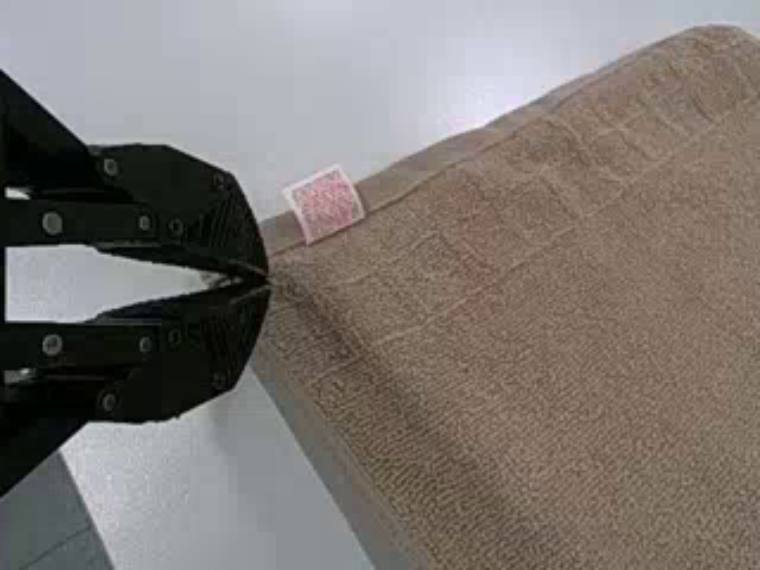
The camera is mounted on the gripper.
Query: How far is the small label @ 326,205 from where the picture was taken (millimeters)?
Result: ~227 millimeters
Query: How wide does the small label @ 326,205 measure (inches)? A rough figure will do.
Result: ~1 inch
